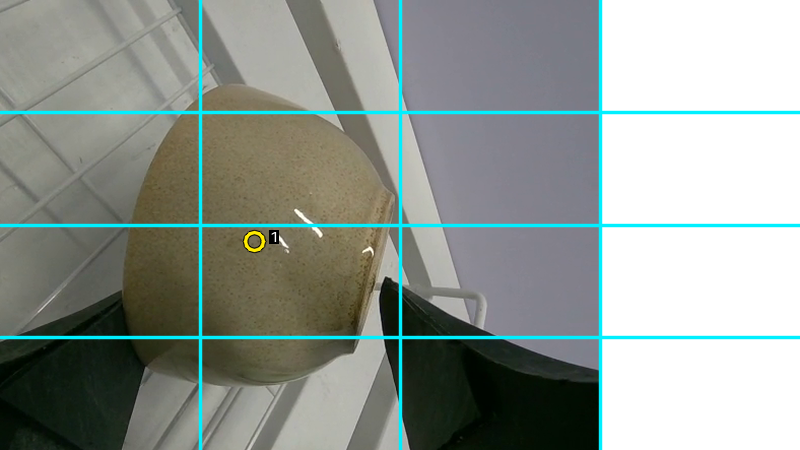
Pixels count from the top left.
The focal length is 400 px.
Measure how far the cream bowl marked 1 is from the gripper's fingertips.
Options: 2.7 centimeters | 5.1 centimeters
5.1 centimeters
